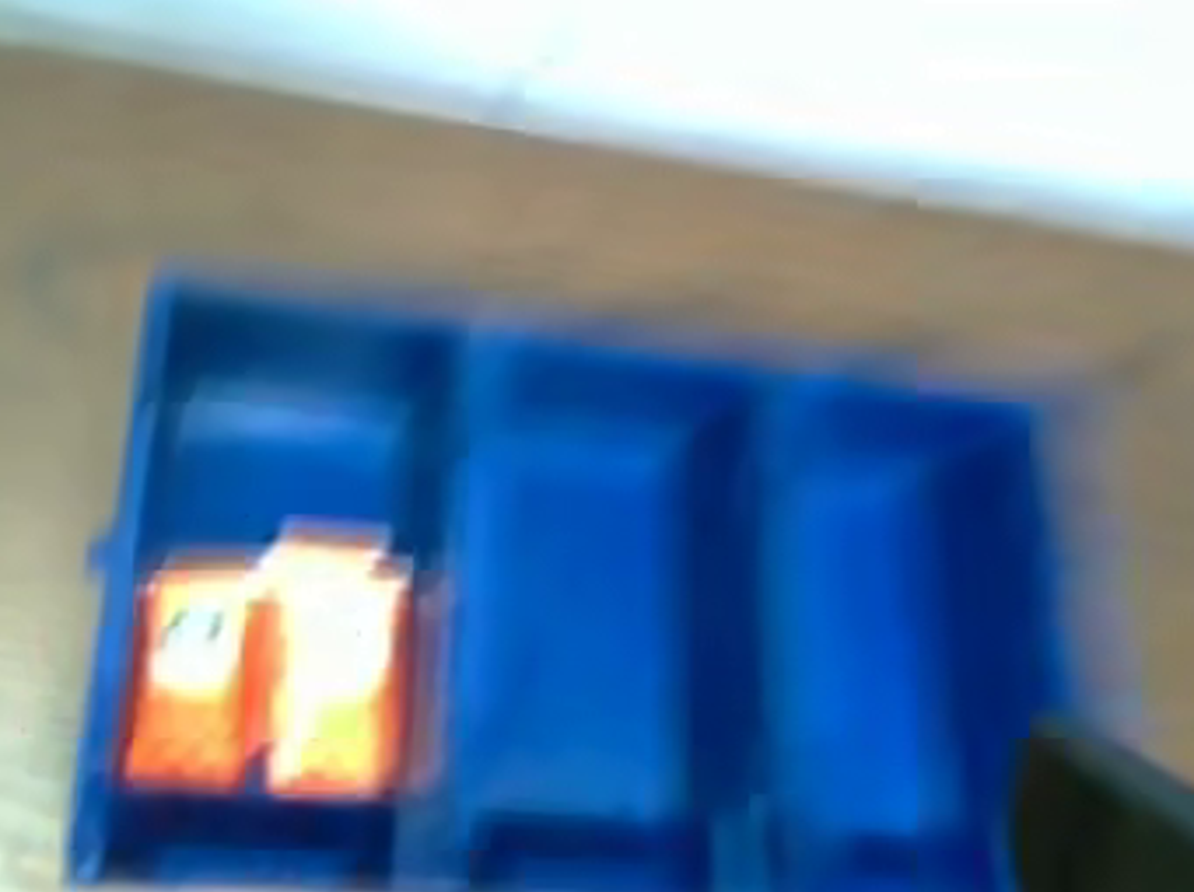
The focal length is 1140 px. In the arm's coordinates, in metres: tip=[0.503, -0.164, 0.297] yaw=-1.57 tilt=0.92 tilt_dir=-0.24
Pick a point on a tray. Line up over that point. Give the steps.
Tray: pixel (908, 610)
Going straight down, the gripper lands at: (218, 829)
Error right in the image ≈ 0.246 m
Error up in the image ≈ 0.087 m
Image right, in the arm's axes = (cos(yaw), sin(yaw)) = (cos(-1.57), sin(-1.57)) = (0.001, -1.000)
Image up, in the arm's axes = (-sin(yaw), cos(yaw)) = (1.000, 0.001)
Move = error right × image right + error up × image up = 0.246 × (0.001, -1.000) + 0.087 × (1.000, 0.001) = (0.087, -0.246) m
New position = tip + move = (0.503, -0.164) + (0.087, -0.246) = (0.590, -0.410) m
Distance to move = √(0.087² + (-0.246)²) = 0.261 m
Lined up before the move (within 0.02 m)? 0.261 ≥ 0.02, so no
